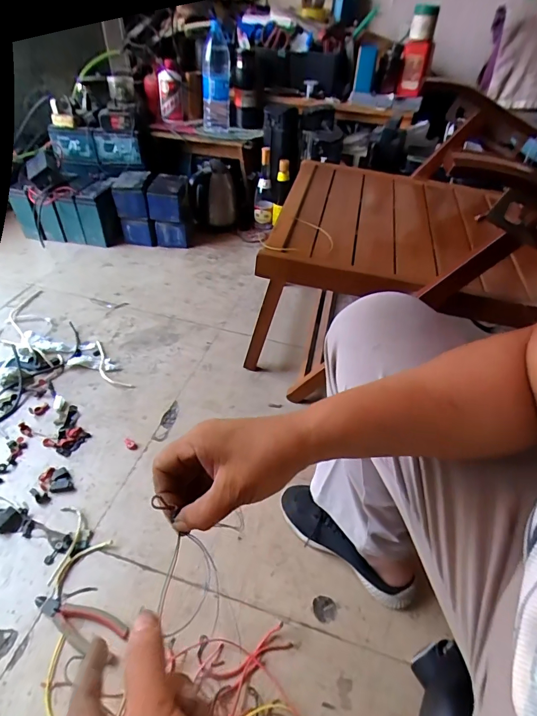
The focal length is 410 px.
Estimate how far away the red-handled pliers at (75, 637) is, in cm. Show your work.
Edges: (36, 606), (129, 630)
True size across the line of sight: about 13.8 cm
Apparent size = sqrt((129 - 36)^2 + (630 - 606)^2) = 96 px
Distance = focal length * true size / apparent size = 410 * 13.8 / 96 = 58.9 cm
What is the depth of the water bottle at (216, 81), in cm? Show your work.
Edges: (215, 19), (215, 130)
True size across the line of sight: about 33.6 cm
Apparent size = 130 - 19 = 111 px
Distance = focal length * true size / apparent size = 410 * 33.6 / 111 = 124.1 cm
